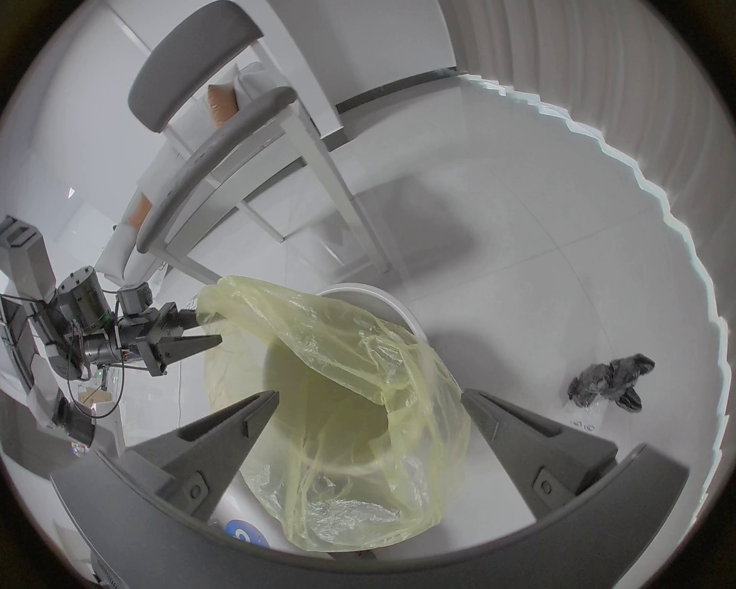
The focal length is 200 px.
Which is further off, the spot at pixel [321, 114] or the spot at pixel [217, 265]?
spot at pixel [217, 265]

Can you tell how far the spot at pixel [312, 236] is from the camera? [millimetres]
711

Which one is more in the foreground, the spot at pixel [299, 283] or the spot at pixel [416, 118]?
spot at pixel [299, 283]

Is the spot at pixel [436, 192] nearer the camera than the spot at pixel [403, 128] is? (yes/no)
yes

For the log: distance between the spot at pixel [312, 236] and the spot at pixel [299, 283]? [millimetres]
200

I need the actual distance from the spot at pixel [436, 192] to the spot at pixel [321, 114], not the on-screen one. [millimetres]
810

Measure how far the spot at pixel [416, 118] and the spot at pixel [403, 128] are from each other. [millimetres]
135

